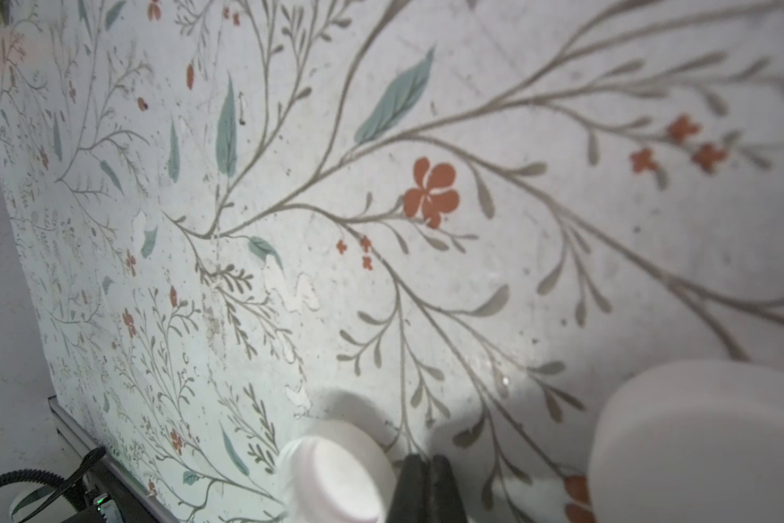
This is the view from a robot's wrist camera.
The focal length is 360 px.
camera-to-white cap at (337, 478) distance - 5 inches
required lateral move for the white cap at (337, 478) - left
